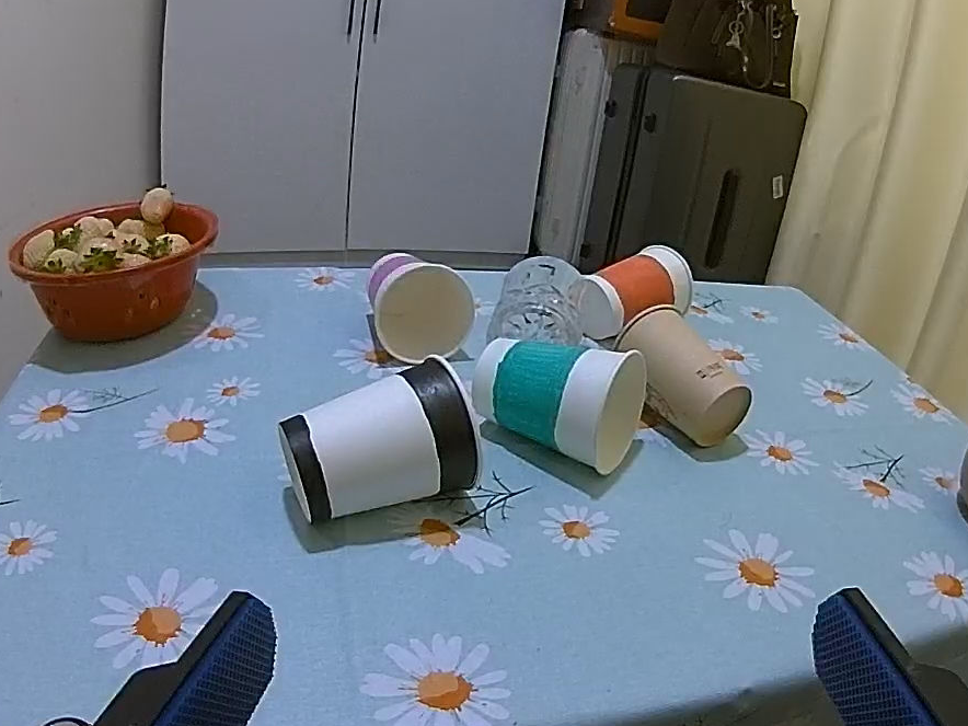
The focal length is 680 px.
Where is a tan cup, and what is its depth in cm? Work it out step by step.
Location: (700, 396)
Edges: (630, 324), (733, 430)
Size in the image = √((733 - 630)² + (430 - 324)²) = 148 px
True size ≈ 10.1 cm
Depth = focal length · true size / size in the image = 680 · 10.1 / 148 = 46.4 cm
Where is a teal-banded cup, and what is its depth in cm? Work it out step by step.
Location: (573, 402)
Edges: (553, 447), (563, 346)
Size in the image = √((563 - 553)² + (447 - 346)²) = 101 px
True size ≈ 5.9 cm
Depth = focal length · true size / size in the image = 680 · 5.9 / 101 = 39.7 cm
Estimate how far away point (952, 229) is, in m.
1.027
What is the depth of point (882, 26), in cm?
109.9
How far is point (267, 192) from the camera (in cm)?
156.4
